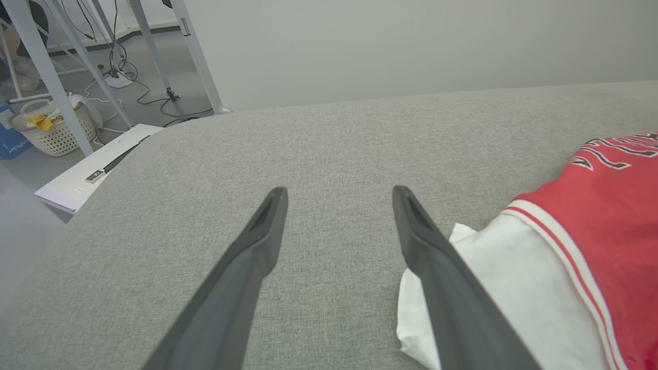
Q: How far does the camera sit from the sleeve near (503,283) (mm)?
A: That's 161 millimetres.
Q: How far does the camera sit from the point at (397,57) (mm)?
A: That's 528 millimetres.
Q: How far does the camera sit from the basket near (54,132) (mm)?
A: That's 860 millimetres.
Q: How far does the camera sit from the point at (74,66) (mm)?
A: That's 1643 millimetres.
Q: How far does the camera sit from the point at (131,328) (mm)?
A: That's 173 millimetres.
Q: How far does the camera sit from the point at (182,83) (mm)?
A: That's 1304 millimetres.
